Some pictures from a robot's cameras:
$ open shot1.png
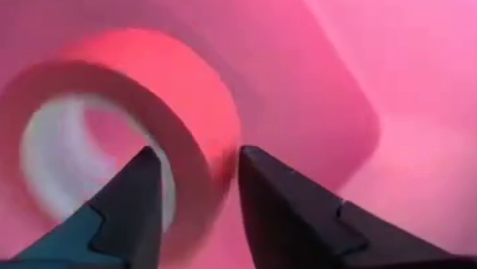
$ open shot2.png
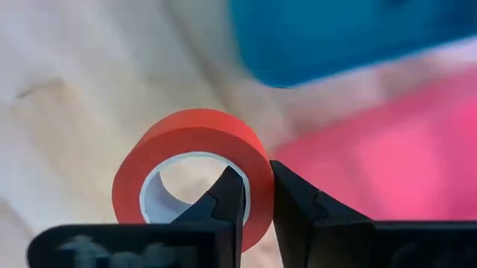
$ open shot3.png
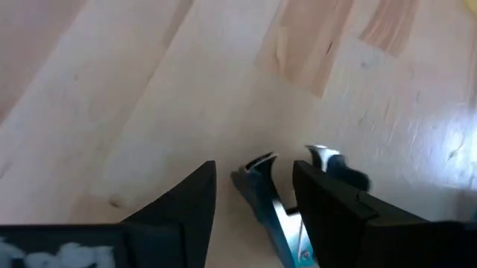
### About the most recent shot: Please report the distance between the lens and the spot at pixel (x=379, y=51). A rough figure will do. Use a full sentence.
The spot at pixel (x=379, y=51) lies at roughly 150 millimeters from the camera.

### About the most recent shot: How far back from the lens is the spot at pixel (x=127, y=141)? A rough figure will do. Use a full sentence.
The spot at pixel (x=127, y=141) lies at roughly 113 millimeters from the camera.

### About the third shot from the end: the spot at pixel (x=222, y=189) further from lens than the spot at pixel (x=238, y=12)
No.

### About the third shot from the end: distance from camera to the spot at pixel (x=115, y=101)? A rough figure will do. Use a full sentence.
The range from the camera to the spot at pixel (x=115, y=101) is 101 millimeters.

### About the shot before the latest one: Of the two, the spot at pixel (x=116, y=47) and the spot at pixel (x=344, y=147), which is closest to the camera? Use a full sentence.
The spot at pixel (x=116, y=47) and the spot at pixel (x=344, y=147) differ in depth, and the closer of them is the spot at pixel (x=116, y=47).

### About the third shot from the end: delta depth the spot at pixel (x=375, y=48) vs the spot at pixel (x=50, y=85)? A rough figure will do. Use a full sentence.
The depth gap between the spot at pixel (x=50, y=85) and the farther spot at pixel (x=375, y=48) is 94 millimeters.

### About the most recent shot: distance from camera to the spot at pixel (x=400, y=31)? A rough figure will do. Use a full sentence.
The spot at pixel (x=400, y=31) appears at a camera distance of 156 millimeters.

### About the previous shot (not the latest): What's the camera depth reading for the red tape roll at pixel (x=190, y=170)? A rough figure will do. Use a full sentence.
The red tape roll at pixel (x=190, y=170) sits 207 millimeters from the camera.

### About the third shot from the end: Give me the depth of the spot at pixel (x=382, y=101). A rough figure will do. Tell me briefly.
The depth of the spot at pixel (x=382, y=101) is 207 millimeters.

